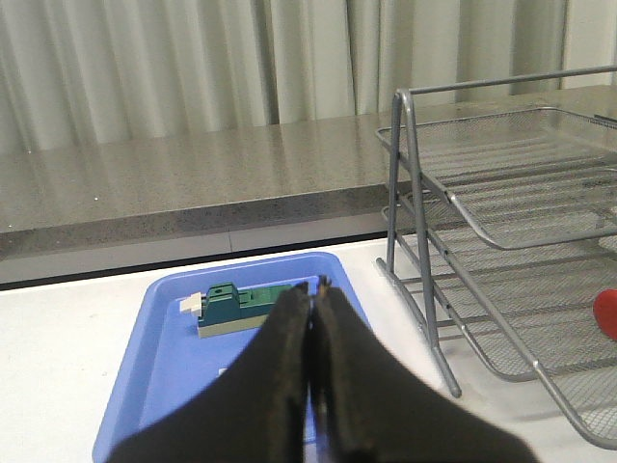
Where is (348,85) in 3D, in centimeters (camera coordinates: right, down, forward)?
(10.2, -32.5, 123.3)

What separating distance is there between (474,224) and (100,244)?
565 mm

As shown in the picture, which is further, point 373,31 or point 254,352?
point 373,31

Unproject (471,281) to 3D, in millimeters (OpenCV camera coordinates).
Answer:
(132, 58, 384)

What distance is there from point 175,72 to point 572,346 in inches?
41.45

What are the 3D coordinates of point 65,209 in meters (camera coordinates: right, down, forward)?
(-0.393, 0.000, 0.767)

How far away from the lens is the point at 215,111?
1.210 meters

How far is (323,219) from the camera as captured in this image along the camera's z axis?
2.460ft

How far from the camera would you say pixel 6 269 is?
28.32 inches

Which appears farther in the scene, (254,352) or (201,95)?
(201,95)

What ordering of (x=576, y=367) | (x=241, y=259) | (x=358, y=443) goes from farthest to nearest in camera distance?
(x=241, y=259)
(x=576, y=367)
(x=358, y=443)

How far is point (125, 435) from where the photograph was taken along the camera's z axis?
0.415 m

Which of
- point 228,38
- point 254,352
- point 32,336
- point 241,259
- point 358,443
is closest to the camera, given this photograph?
point 358,443

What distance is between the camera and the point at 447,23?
1.211 metres

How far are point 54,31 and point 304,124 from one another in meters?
0.633

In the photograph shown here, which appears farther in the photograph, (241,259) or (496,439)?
(241,259)

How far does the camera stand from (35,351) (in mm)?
572

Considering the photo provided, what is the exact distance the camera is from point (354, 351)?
3.40 inches

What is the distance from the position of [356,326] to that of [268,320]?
1.9 cm

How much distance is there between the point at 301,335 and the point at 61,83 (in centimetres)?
129.1

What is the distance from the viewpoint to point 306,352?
10.0cm

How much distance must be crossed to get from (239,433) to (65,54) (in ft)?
4.246

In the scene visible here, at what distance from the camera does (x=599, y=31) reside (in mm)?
1229
